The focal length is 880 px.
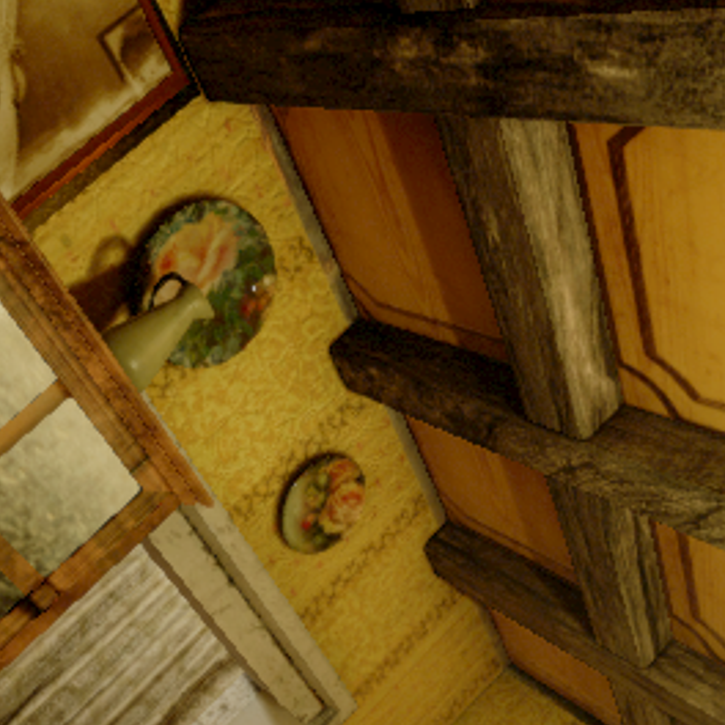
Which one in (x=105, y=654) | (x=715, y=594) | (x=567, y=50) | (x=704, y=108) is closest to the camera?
(x=704, y=108)

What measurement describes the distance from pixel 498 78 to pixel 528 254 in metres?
0.32

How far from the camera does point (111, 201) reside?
184 cm

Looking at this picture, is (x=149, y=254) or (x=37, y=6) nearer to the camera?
(x=37, y=6)

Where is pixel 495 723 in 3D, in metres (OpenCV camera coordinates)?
(0.49, 1.35, 3.23)

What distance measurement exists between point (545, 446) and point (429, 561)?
3.65 feet

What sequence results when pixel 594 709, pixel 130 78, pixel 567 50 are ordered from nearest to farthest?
pixel 567 50
pixel 130 78
pixel 594 709

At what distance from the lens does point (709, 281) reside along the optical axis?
1.50 metres

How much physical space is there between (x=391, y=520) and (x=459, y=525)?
0.88 ft

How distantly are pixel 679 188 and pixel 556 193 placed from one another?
0.18 meters

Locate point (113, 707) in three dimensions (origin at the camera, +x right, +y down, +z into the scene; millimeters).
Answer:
(-1138, 1588, 3740)

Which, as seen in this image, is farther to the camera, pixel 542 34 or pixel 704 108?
pixel 542 34

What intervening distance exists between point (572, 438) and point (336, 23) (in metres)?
0.88

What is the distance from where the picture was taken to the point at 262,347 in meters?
2.21

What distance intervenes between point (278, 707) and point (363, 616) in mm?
401

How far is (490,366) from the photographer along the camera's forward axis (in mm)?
2074

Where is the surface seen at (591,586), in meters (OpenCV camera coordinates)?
(0.54, 0.56, 2.20)

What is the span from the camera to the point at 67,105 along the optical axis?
1.73 m

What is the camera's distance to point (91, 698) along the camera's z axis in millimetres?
3771

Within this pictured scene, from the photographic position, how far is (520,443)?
1.97 meters

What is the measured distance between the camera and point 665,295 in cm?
159

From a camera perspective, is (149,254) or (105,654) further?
(105,654)

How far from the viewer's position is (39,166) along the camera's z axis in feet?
5.62
